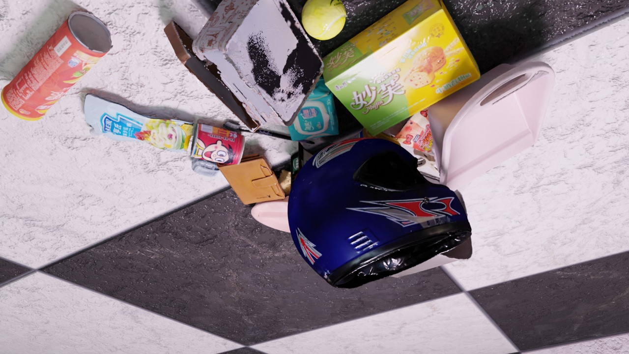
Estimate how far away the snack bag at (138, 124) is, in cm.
84.9
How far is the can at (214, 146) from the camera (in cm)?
87.6
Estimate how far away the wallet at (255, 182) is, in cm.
95.8
